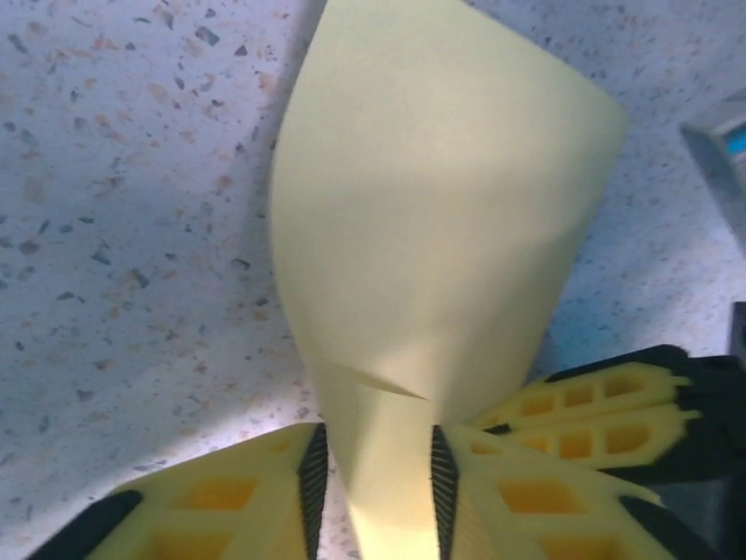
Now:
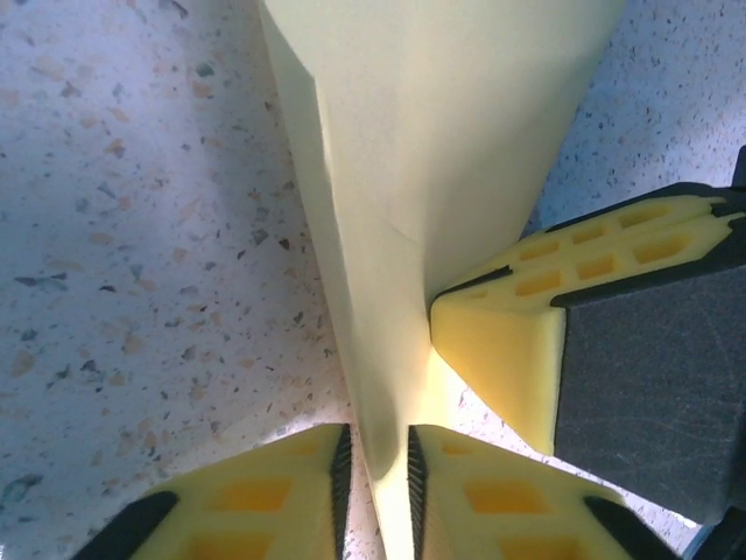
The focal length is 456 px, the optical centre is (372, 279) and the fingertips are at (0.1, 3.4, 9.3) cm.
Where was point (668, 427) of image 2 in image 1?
out of view
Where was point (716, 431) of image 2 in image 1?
out of view
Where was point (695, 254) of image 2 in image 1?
[649, 457]
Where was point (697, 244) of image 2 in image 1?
[654, 443]
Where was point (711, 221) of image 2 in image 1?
[672, 413]
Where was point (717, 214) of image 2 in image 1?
[679, 404]
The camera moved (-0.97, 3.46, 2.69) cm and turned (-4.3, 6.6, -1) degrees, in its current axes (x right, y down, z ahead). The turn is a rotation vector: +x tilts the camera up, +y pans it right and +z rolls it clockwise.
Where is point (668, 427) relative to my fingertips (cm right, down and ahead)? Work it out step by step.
Match in image 1: out of view, so can't triangulate
Depth ≈ 8.5 cm
Right of the camera = (x − centre x) × depth / focal length = (668 − 372) × 8.5 / 456 = 5.5 cm
Down from the camera = (y − centre y) × depth / focal length = (427 − 279) × 8.5 / 456 = 2.8 cm
From the fingertips = (right, down, depth) − fingertips = (5.5, 2.8, 8.5) − (0.1, 3.4, 9.3) = (5.4, -0.6, -0.8) cm
Between the fingers? no
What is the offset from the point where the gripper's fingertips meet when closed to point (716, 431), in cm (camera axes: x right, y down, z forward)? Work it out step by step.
Match in image 1: out of view, so can't triangulate
Depth ≈ 8.2 cm
Right of the camera = (x − centre x) × depth / focal length = (716 − 372) × 8.2 / 456 = 6.2 cm
Down from the camera = (y − centre y) × depth / focal length = (431 − 279) × 8.2 / 456 = 2.7 cm
From the fingertips = (right, down, depth) − fingertips = (6.2, 2.7, 8.2) − (0.1, 3.4, 9.3) = (6.1, -0.7, -1.1) cm
Between the fingers? no
